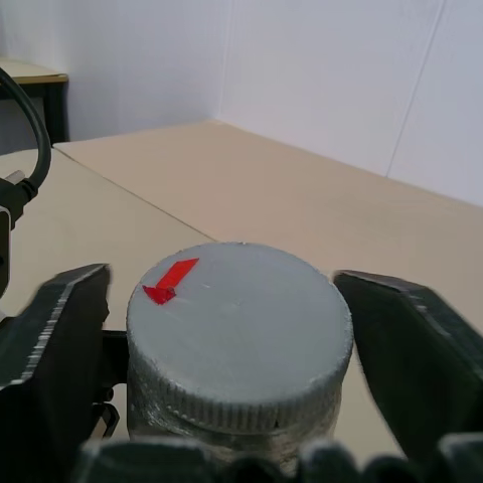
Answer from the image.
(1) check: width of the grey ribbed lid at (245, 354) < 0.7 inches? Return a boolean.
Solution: false
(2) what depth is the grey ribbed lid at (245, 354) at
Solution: around 71 millimeters
